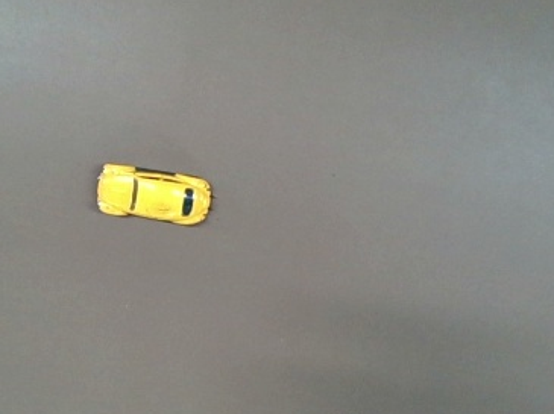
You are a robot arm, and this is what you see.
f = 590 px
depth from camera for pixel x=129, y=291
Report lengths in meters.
Around 0.571 meters.
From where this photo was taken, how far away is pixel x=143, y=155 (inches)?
Close to 21.9 inches.
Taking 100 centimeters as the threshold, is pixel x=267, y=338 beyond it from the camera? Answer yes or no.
no
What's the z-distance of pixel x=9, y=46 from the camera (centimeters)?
Estimated at 53.2 centimeters.
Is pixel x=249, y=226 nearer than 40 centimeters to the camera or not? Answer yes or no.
no
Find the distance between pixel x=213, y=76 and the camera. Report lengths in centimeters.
Roughly 55.6 centimeters from the viewpoint.
